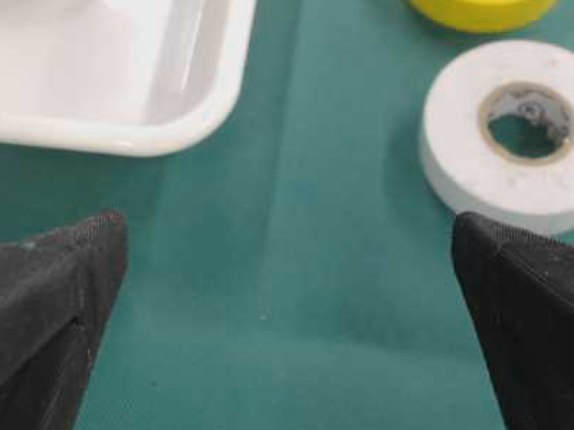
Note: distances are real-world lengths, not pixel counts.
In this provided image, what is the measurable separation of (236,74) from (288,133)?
0.046 metres

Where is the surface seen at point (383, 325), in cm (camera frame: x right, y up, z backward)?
(3.4, -3.9, -32.4)

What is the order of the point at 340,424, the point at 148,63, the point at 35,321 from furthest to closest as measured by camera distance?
the point at 148,63 > the point at 340,424 > the point at 35,321

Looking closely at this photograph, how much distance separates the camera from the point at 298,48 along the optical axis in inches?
15.06

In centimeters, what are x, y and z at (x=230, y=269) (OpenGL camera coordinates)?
(-2.0, -2.0, -33.5)

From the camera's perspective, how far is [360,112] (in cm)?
36.7

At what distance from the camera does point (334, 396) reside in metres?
0.313

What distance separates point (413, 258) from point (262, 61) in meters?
0.107

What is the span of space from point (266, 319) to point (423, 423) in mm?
65

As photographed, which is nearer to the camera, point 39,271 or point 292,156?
point 39,271

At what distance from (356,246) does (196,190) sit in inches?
2.55

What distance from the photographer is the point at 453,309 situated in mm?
327

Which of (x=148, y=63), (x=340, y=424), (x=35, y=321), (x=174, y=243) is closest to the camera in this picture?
(x=35, y=321)

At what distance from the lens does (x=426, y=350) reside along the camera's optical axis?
320 millimetres

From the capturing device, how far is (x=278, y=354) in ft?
1.048

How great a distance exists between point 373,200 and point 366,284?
0.114 ft

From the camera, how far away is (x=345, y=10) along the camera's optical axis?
1.285ft

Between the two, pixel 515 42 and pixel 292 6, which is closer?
pixel 515 42

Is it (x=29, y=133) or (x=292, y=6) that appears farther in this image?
(x=292, y=6)

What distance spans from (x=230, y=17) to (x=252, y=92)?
0.044 metres

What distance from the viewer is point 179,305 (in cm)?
32.8

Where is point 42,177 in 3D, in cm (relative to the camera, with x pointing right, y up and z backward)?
(-9.4, 1.4, -35.4)

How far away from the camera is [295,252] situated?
1.109 ft
